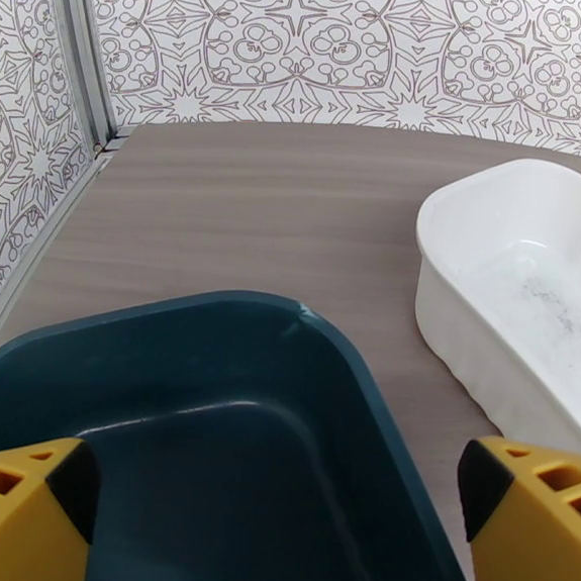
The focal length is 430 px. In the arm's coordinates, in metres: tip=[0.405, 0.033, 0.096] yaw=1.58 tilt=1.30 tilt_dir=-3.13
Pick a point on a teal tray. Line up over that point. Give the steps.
Teal tray: at (201, 396)
Spot straight below the gripper: (274, 543)
Gap right in the image ≈ -0.034 m
Gap up in the image ≈ 0.072 m
Image right, in the arm's axes = (cos(yaw), sin(yaw)) = (cos(1.58), sin(1.58)) = (-0.009, 1.000)
Image up, in the arm's axes = (-sin(yaw), cos(yaw)) = (-1.000, -0.009)
Move = gap right × image right + gap up × image up = -0.034 × (-0.009, 1.000) + 0.072 × (-1.000, -0.009) = (-0.072, -0.035) m
New position = tip + move = (0.405, 0.033) + (-0.072, -0.035) = (0.333, -0.002) m
Distance to move = √((-0.072)² + (-0.035)²) = 0.080 m
Lined up already (within 0.02 m)? 0.080 ≥ 0.02, so no
